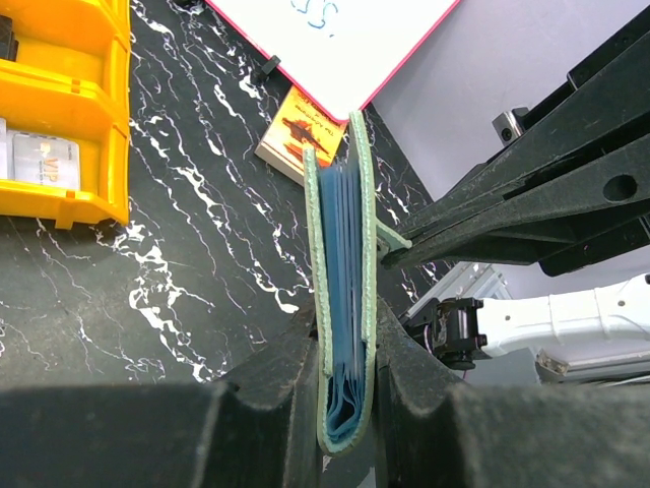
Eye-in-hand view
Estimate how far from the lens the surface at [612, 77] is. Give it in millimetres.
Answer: 132
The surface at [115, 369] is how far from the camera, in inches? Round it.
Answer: 18
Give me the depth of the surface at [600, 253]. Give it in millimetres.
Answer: 169
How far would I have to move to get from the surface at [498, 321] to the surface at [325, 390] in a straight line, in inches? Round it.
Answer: 18
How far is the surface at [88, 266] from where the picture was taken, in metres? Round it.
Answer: 0.47
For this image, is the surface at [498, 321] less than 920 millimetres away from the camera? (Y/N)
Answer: Y
